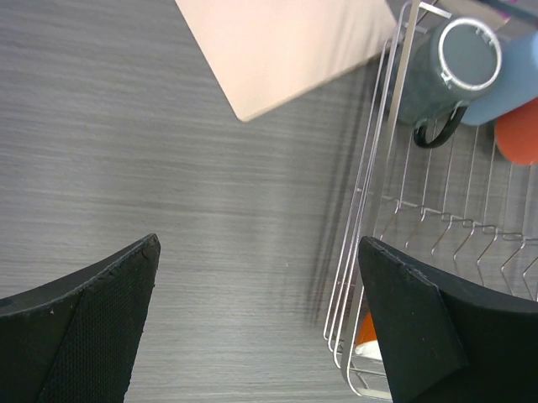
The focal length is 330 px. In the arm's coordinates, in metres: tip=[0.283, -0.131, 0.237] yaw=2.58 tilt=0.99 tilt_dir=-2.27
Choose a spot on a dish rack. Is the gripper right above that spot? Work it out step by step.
Dish rack: pixel (452, 205)
Spot straight below the gripper: (224, 238)
Offset right in the picture ≈ 0.297 m
Offset up in the picture ≈ 0.043 m
Picture right, in the arm's axes = (cos(yaw), sin(yaw)) = (cos(2.58), sin(2.58)) = (-0.846, 0.533)
Picture up, in the arm's axes = (-sin(yaw), cos(yaw)) = (-0.533, -0.846)
Move = offset right × picture right + offset up × picture up = 0.297 × (-0.846, 0.533) + 0.043 × (-0.533, -0.846) = (-0.274, 0.122) m
Target = tip + move = (0.283, -0.131) + (-0.274, 0.122) = (0.009, -0.009) m
Distance to move = √((-0.274)² + 0.122²) = 0.300 m
Lined up (within 0.02 m)? 0.300 ≥ 0.02, so no
